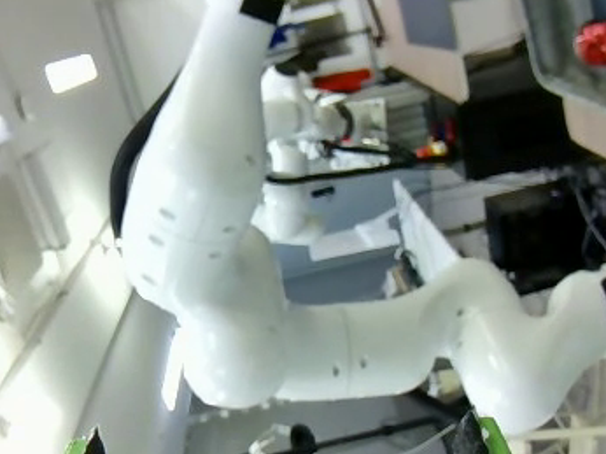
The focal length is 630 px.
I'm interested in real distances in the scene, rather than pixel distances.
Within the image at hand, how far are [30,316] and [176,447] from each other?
1579mm

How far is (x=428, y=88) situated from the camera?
2.12 metres

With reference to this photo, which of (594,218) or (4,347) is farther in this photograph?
(594,218)

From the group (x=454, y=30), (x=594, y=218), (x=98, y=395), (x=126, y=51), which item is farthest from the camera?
(x=126, y=51)

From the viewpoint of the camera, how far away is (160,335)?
14.862 ft

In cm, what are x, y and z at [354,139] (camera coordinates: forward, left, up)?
(210.9, -17.2, 29.0)

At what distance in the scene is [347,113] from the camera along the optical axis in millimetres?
2084

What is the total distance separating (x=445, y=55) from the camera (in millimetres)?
1830

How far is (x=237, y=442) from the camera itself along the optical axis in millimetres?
4145

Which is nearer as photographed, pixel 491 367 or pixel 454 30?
pixel 491 367

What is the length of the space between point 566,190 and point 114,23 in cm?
431.6

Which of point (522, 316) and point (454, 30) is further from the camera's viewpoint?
point (454, 30)

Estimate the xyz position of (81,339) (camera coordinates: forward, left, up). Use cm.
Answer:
(323.4, 117.5, -59.0)

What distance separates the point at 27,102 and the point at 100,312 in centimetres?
129.9

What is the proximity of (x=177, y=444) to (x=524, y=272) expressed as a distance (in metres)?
2.45

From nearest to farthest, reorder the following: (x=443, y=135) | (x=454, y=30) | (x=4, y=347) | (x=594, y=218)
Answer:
(x=454, y=30)
(x=443, y=135)
(x=4, y=347)
(x=594, y=218)

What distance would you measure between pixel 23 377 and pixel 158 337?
6.353 ft

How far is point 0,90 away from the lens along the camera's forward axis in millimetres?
3054

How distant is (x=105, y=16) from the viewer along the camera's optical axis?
544.7 cm

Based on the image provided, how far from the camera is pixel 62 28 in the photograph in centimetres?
424.9

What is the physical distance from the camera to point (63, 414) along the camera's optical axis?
9.141 ft

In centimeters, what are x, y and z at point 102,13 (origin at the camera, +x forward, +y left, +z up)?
(535.4, 176.0, 194.4)

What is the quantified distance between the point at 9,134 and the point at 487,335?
2.89m
